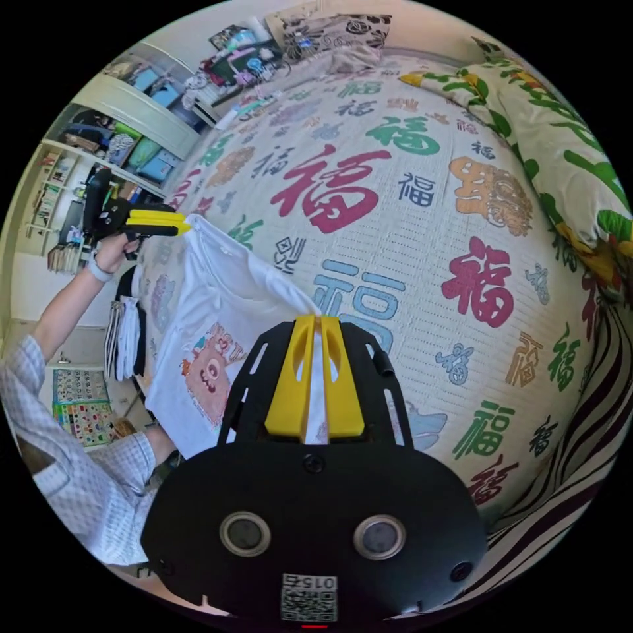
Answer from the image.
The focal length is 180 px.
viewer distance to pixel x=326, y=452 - 4.7 centimeters
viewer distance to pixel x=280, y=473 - 4.1 centimeters
